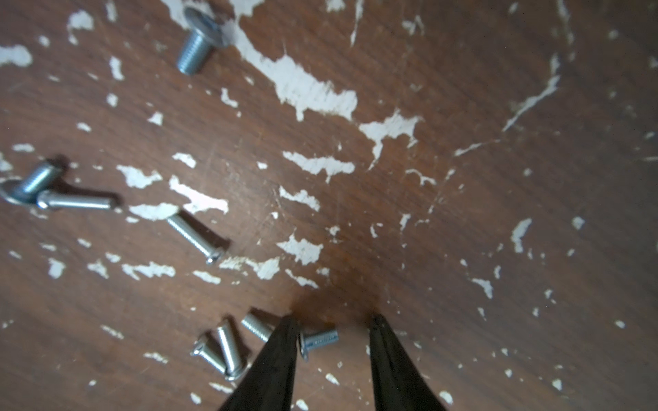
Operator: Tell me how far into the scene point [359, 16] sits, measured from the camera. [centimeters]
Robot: Approximately 6.6 centimeters.
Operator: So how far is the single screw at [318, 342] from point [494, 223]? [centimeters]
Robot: Approximately 7.9 centimeters.
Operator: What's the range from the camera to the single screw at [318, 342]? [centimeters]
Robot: Approximately 9.4 centimeters.
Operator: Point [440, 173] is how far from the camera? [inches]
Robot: Approximately 3.0 inches.
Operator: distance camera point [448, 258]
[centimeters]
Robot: Approximately 8.6 centimeters.
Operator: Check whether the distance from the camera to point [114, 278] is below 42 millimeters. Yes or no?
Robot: No.
